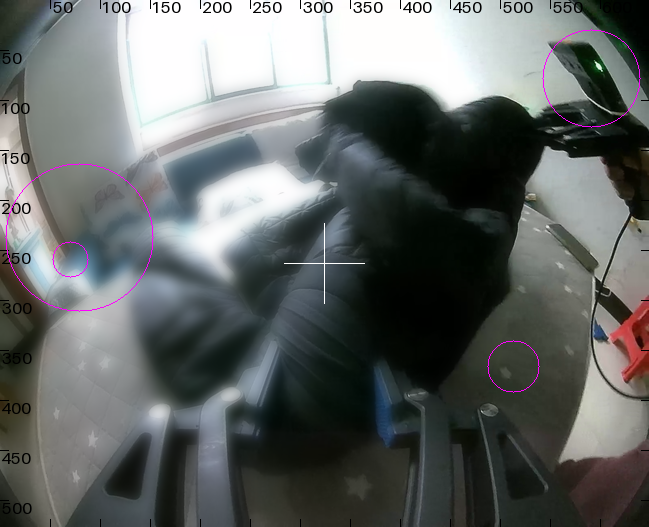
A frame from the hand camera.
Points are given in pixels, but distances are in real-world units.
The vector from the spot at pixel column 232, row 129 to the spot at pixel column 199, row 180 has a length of 0.55 meters.
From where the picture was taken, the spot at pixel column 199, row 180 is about 1.34 meters away.
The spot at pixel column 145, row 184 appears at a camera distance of 1.10 meters.
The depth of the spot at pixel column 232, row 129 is 1.53 meters.
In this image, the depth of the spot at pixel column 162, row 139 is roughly 1.51 meters.
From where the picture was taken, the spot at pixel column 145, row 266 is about 0.33 meters away.
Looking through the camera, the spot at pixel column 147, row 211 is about 1.15 meters away.
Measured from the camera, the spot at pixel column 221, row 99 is 1.71 meters away.
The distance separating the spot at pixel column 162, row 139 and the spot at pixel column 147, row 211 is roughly 0.91 meters.
